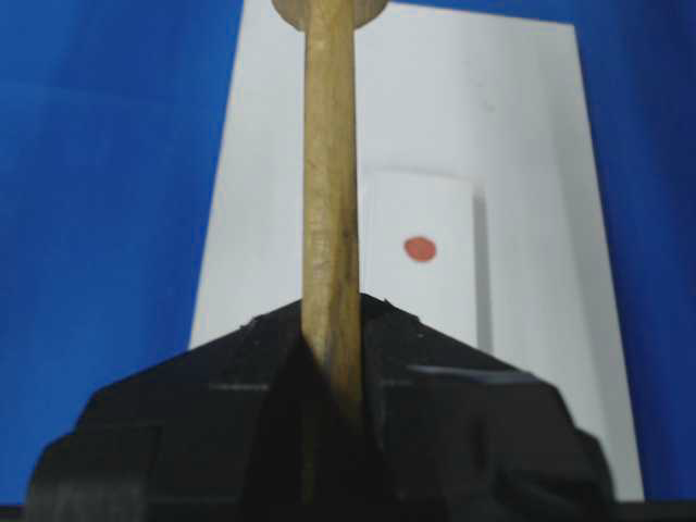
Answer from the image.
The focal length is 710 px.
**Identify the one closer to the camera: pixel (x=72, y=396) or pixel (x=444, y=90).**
Pixel (x=72, y=396)

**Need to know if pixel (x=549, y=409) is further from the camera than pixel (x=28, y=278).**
No

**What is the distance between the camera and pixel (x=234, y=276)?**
36.6 centimetres

